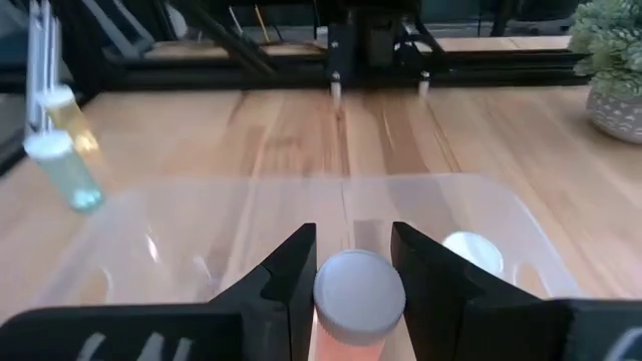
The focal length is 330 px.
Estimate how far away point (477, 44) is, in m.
0.497
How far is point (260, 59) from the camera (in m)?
0.392
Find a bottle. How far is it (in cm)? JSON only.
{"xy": [56, 99], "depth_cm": 28.0}
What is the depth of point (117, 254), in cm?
22.4
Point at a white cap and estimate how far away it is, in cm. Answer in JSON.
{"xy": [359, 295], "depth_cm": 8.5}
